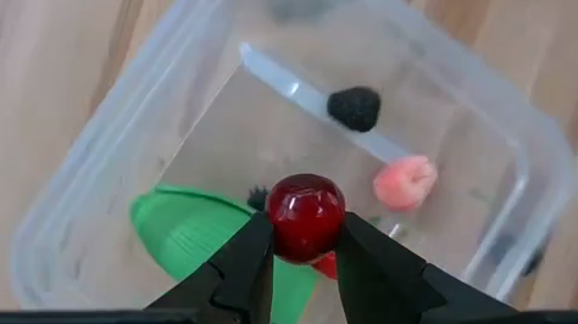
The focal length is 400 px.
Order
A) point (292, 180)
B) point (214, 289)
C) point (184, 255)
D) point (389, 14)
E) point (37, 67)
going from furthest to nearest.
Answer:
point (389, 14) → point (37, 67) → point (184, 255) → point (292, 180) → point (214, 289)

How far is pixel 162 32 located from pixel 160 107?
38 millimetres

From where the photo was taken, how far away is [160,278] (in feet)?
0.672

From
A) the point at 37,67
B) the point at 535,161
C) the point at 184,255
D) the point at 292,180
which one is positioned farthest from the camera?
the point at 535,161

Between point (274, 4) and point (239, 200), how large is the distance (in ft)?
0.345

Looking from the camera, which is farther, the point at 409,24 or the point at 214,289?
the point at 409,24

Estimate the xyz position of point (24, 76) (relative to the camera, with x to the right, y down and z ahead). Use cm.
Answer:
(-13.0, -4.2, 18.8)

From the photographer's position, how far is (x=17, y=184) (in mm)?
190

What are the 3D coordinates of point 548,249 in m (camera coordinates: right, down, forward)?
(0.157, 0.053, 0.244)

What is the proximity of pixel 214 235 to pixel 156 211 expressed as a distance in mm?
27

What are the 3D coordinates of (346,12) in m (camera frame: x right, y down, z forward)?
(0.031, -0.081, 0.214)

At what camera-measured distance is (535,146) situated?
0.239 m

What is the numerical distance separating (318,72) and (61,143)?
0.137 meters

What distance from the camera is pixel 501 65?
23.2 centimetres

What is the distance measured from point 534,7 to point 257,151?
0.182 meters

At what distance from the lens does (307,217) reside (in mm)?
96

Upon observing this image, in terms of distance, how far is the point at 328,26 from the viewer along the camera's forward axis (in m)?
0.213

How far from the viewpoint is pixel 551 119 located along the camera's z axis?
0.240 meters

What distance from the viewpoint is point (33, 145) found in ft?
0.626

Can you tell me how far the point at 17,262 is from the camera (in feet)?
0.632

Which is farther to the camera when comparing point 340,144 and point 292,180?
point 340,144

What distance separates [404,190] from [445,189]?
0.044 meters

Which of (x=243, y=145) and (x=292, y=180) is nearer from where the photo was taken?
(x=292, y=180)
